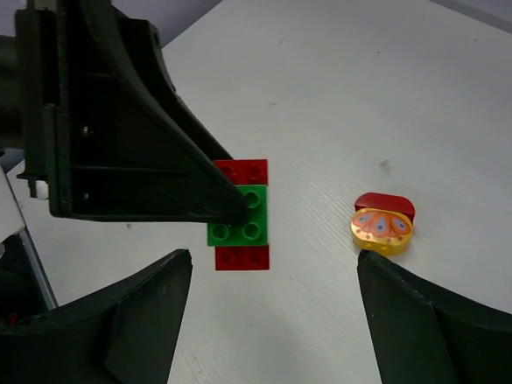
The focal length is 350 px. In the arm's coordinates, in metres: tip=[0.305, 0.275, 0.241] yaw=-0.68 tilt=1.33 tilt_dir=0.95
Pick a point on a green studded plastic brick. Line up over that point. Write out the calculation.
Green studded plastic brick: at (251, 233)
Where the gripper would land: (332, 329)
Error right in the picture: about -0.016 m
Error up in the picture: about 0.019 m
Picture right, in the arm's axes = (cos(yaw), sin(yaw)) = (cos(-0.68), sin(-0.68)) = (0.778, -0.629)
Picture up, in the arm's axes = (-sin(yaw), cos(yaw)) = (0.629, 0.778)
Move = error right * picture right + error up * picture up = -0.016 * (0.778, -0.629) + 0.019 * (0.629, 0.778) = (0.000, 0.025) m
Goal = tip + move = (0.305, 0.275) + (0.000, 0.025) = (0.305, 0.300) m
Distance to move = sqrt(0.000^2 + 0.025^2) = 0.025 m
Lined up before the move (within 0.02 m)? 0.025 >= 0.02, so no
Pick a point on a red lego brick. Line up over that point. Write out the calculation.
Red lego brick: at (232, 258)
Where the gripper would land: (332, 329)
Error right in the picture: about -0.031 m
Error up in the picture: about 0.011 m
Picture right, in the arm's axes = (cos(yaw), sin(yaw)) = (cos(-0.68), sin(-0.68)) = (0.778, -0.629)
Picture up, in the arm's axes = (-sin(yaw), cos(yaw)) = (0.629, 0.778)
Move = error right * picture right + error up * picture up = -0.031 * (0.778, -0.629) + 0.011 * (0.629, 0.778) = (-0.017, 0.028) m
Goal = tip + move = (0.305, 0.275) + (-0.017, 0.028) = (0.288, 0.303) m
Distance to move = sqrt((-0.017)^2 + 0.028^2) = 0.033 m
Lined up before the move (within 0.02 m)? 0.033 >= 0.02, so no
